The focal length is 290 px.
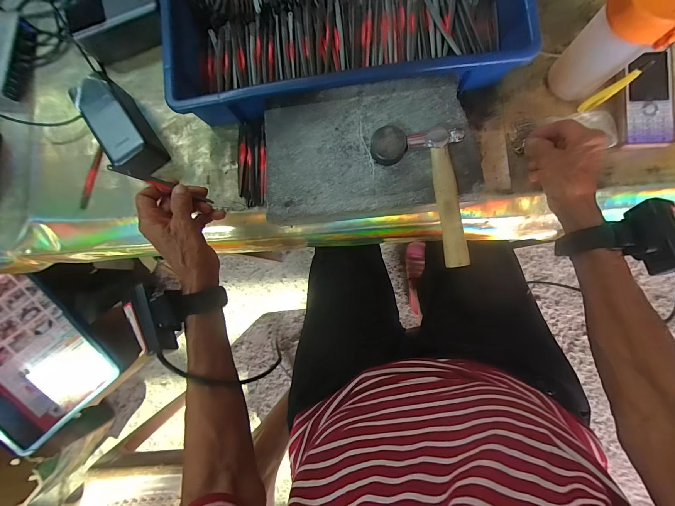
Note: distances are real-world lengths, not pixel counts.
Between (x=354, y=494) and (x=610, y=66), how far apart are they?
0.477m

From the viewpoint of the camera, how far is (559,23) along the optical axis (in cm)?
38.3

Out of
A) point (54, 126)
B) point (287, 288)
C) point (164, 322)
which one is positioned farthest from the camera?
point (287, 288)

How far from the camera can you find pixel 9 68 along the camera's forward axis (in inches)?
16.59

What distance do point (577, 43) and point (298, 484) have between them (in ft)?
1.716

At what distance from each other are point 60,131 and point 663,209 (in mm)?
729

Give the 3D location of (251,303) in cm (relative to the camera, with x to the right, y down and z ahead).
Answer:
(-26.8, 15.8, 91.1)

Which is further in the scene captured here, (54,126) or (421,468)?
(54,126)

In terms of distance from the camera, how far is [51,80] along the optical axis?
43.1 centimetres

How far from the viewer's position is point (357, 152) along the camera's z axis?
0.339 meters

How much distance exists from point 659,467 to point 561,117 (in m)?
0.371

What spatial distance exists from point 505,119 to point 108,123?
1.660 ft

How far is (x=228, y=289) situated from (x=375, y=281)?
0.614 m

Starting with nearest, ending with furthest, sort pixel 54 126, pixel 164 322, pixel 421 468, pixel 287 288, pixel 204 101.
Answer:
pixel 421 468, pixel 164 322, pixel 204 101, pixel 54 126, pixel 287 288

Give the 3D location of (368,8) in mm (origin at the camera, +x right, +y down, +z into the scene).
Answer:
(38, -299, 358)

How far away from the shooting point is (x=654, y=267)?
10.96 inches

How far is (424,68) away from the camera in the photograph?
1.125 ft

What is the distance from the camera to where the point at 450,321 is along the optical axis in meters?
0.425

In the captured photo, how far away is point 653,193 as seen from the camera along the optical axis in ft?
1.183

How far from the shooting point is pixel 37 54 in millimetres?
435

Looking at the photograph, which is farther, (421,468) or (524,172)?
(524,172)

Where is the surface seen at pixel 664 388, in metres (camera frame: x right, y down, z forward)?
(0.261, 0.109, 0.234)
